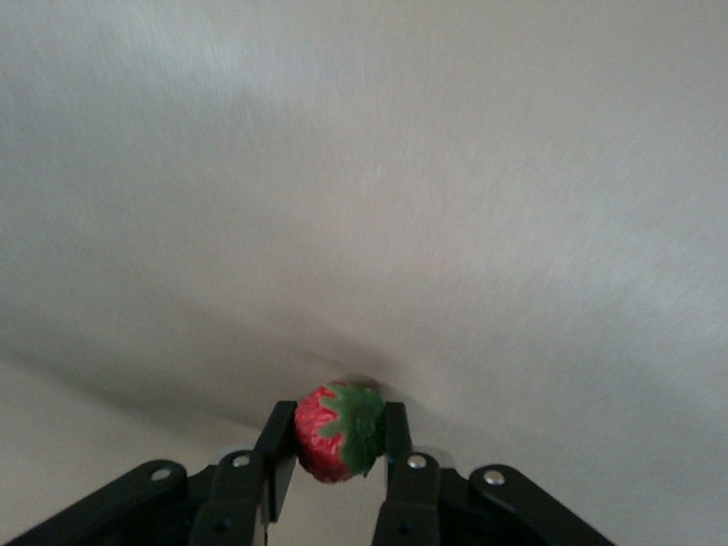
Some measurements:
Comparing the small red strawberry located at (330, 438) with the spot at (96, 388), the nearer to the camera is the small red strawberry located at (330, 438).
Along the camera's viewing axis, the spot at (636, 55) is 142 mm out.
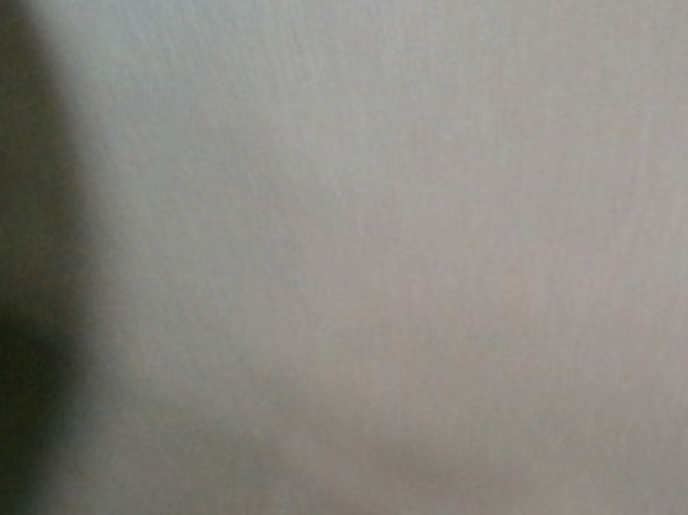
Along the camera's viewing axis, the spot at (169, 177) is 193 mm out.
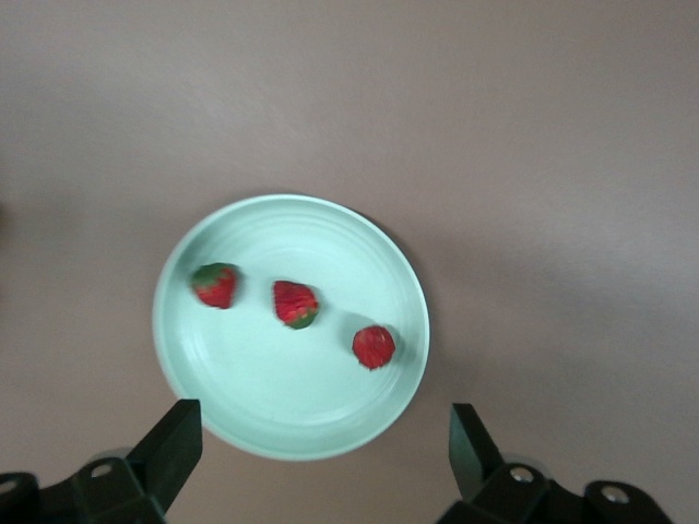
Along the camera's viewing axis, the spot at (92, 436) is 360 mm out.
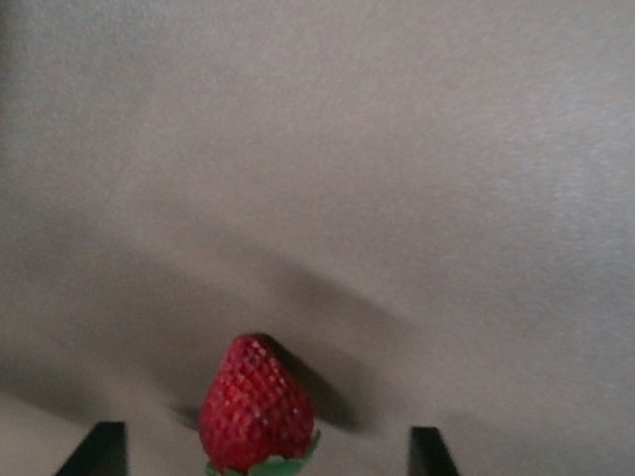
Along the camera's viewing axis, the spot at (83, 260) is 158 mm out.
